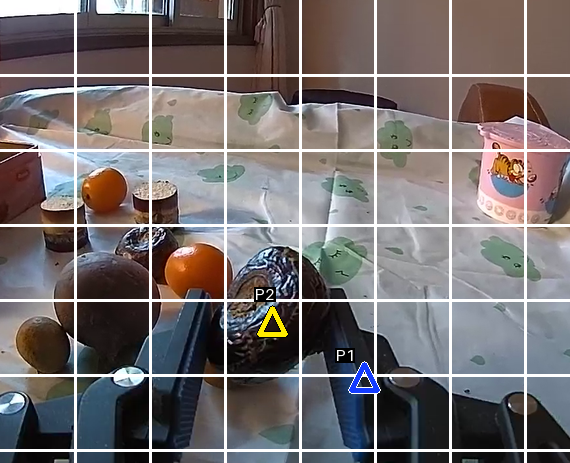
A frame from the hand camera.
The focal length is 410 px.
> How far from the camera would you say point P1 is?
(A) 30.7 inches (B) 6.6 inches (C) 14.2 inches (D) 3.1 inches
D
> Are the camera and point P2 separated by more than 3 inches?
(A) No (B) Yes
B
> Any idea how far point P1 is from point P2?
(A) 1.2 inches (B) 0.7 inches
A
